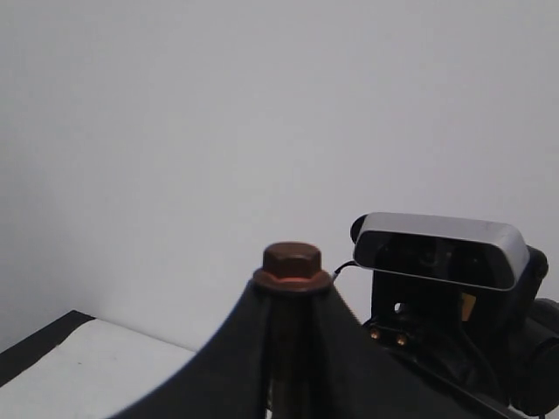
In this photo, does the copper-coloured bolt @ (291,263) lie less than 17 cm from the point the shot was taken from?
yes

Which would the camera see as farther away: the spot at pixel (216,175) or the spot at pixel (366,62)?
spot at pixel (216,175)

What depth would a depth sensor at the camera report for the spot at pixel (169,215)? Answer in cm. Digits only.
64.7

